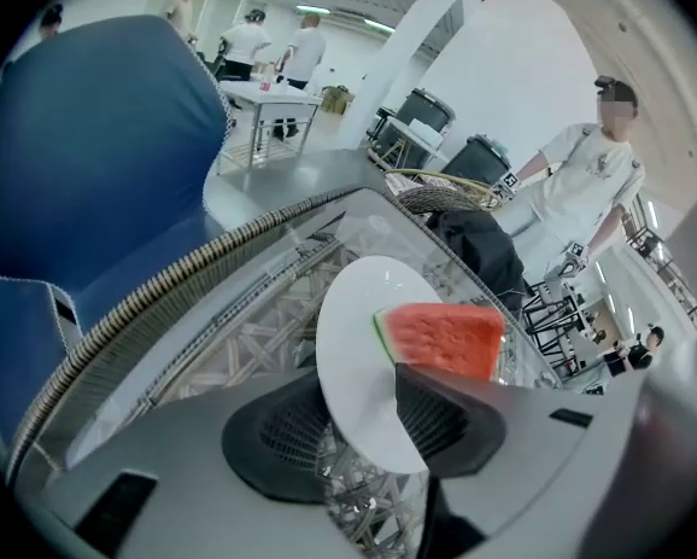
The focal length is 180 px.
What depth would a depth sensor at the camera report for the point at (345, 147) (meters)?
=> roughly 1.916 metres
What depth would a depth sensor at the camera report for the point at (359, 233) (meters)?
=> roughly 0.207 metres
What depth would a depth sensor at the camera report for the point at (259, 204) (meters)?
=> roughly 1.053 metres
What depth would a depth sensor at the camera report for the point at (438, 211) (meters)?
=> roughly 0.474 metres
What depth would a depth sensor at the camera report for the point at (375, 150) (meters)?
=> roughly 1.953 metres
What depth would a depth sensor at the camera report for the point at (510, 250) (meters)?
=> roughly 0.446 metres
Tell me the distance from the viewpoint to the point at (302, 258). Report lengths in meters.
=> roughly 0.161 metres
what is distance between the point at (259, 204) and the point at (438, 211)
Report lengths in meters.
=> roughly 1.045 metres
